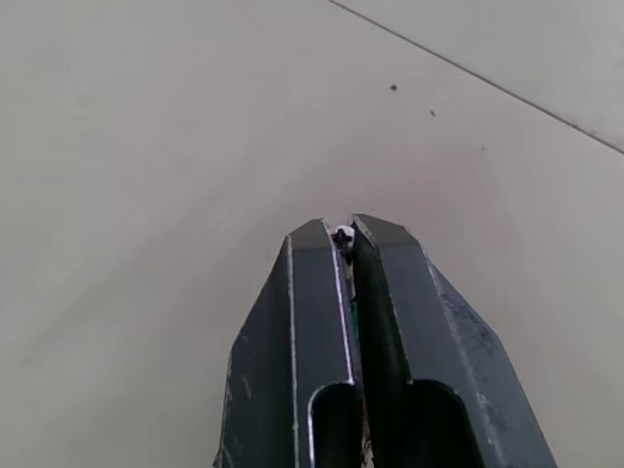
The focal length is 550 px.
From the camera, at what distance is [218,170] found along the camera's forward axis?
136 millimetres

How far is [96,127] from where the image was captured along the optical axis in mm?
147

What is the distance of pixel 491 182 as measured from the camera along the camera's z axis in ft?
0.43

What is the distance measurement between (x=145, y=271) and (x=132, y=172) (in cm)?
3.0

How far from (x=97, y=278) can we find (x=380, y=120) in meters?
0.08

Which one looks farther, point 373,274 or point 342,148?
point 342,148

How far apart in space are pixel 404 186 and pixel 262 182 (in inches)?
1.33

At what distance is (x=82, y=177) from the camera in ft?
0.45

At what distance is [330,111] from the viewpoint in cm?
14.6

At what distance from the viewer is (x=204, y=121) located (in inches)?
5.75

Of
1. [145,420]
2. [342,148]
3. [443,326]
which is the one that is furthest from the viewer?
[342,148]

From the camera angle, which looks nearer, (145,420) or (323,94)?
(145,420)

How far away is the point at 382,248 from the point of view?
79 mm

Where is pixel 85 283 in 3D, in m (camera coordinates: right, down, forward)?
(-0.050, 0.011, 0.120)

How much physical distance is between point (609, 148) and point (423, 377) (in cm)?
10.3

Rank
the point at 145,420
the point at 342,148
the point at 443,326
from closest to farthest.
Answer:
the point at 443,326
the point at 145,420
the point at 342,148

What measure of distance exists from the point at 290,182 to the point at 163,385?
55 millimetres

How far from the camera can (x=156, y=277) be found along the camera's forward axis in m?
0.12

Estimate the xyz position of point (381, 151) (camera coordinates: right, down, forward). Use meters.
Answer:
(0.017, -0.021, 0.138)

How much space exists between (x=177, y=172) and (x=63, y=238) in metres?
0.03

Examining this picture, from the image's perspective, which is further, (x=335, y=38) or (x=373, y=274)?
(x=335, y=38)

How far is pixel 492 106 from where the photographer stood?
5.74 inches

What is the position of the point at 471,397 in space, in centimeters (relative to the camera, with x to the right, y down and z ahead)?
(1.7, 1.8, 6.0)
